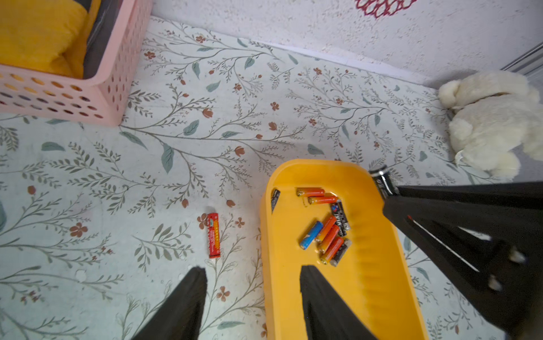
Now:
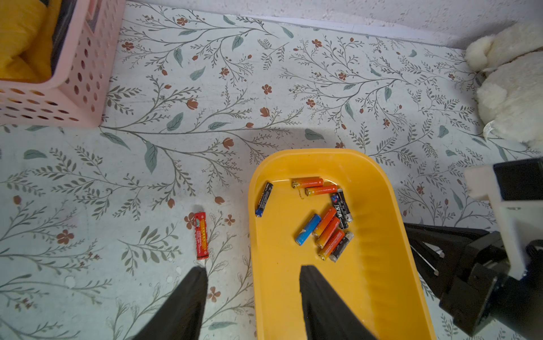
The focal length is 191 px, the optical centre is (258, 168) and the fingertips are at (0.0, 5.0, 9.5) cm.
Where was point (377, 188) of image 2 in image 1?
[372, 201]
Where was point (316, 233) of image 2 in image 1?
[318, 238]
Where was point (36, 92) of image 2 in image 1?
[75, 87]
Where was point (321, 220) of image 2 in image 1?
[323, 227]
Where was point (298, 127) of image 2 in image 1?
[301, 142]
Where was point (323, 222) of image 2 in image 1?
[324, 229]
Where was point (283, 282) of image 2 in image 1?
[288, 284]
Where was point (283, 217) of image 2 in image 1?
[289, 222]
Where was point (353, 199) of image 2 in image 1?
[351, 210]
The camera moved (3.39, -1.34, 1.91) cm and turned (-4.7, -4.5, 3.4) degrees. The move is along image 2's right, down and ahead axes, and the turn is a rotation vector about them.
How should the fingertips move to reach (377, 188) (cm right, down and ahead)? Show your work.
Match in image 1: (372, 201)
Lens distortion: small
With the camera's turn undone = (372, 201) rotated by (4.7, 4.5, -3.4) degrees = (394, 179)
Shift in x = 394 - 377 = 17 px
Pixels from centre = 394 - 258 = 136 px
Depth = (focal length * move right - pixels from centre * move ahead) / shift = (191 * 3.39 - 136 * 1.91) / 17 = (647.49 - 259.76) / 17 = 387.73 / 17 = 22.8 cm
Right of the camera = (x - centre x) * depth / focal length = (377 - 258) * 22.8 / 191 = 14.2 cm
Down from the camera = (y - centre y) * depth / focal length = (188 - 168) * 22.8 / 191 = 2.4 cm
Offset = (right, down, depth) - fingertips = (14.2, 2.4, 22.8) - (0.0, 5.0, 9.5) = (14.2, -2.6, 13.3) cm
Between the fingers? no
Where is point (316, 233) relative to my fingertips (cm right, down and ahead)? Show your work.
Match in image 1: (318, 238)
Lens distortion: small
With the camera's turn undone = (318, 238) rotated by (4.7, 4.5, -3.4) degrees = (337, 218)
Shift in x = 337 - 316 = 21 px
Pixels from centre = 337 - 258 = 79 px
Depth = (focal length * move right - pixels from centre * move ahead) / shift = (191 * 3.39 - 79 * 1.91) / 21 = (647.49 - 150.89) / 21 = 496.6 / 21 = 23.6 cm
Right of the camera ≈ 7.1 cm
Down from the camera ≈ 7.6 cm
Offset = (right, down, depth) - fingertips = (7.1, 7.6, 23.6) - (0.0, 5.0, 9.5) = (7.1, 2.6, 14.1) cm
Between the fingers? no
